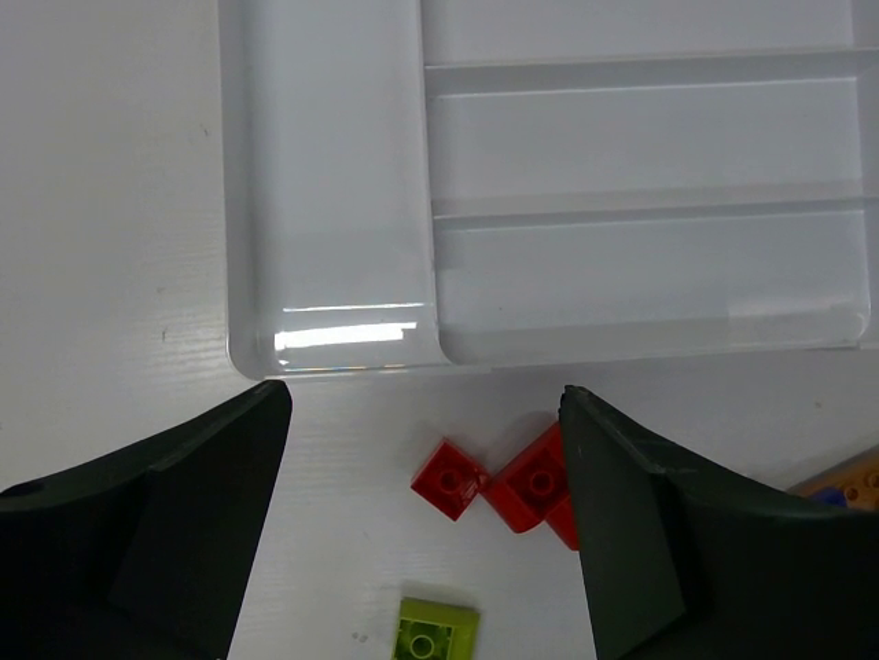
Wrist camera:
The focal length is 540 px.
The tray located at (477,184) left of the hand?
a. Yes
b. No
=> b. No
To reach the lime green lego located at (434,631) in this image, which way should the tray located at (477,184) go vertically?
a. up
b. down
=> b. down
